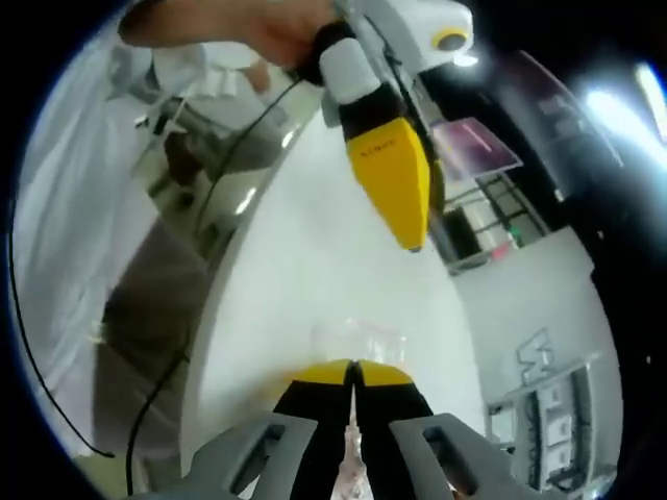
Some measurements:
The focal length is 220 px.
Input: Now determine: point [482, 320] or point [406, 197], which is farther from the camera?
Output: point [482, 320]
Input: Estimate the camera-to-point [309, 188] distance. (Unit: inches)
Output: 7.4 inches
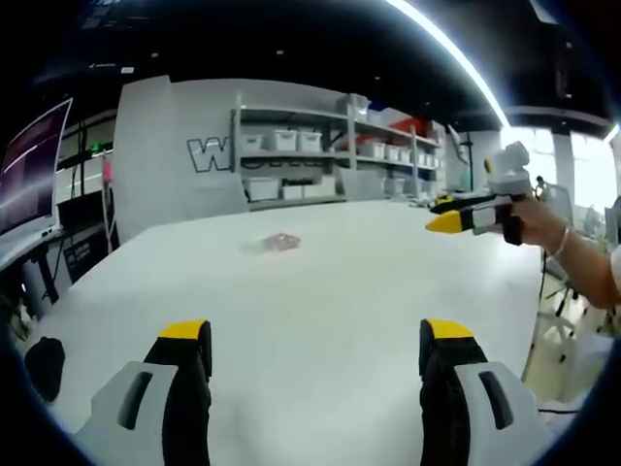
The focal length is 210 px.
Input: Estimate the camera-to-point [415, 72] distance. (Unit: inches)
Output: 94.9 inches
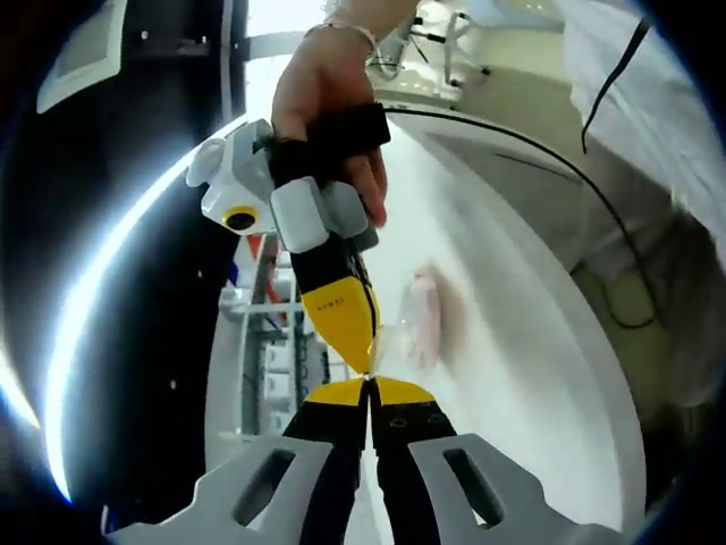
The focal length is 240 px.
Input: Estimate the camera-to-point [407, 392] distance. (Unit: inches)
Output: 3.7 inches
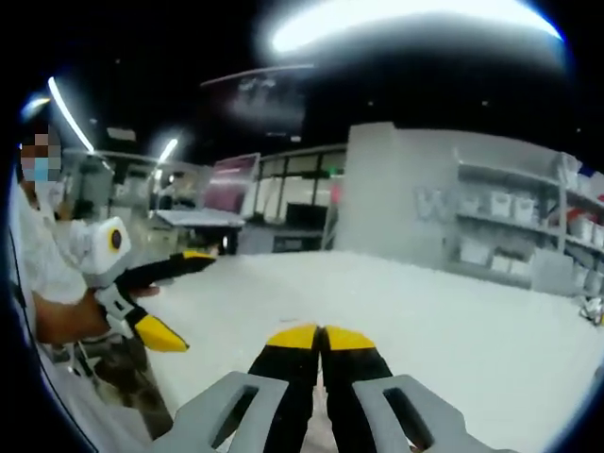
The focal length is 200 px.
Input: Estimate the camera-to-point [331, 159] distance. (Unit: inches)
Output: 151.6 inches
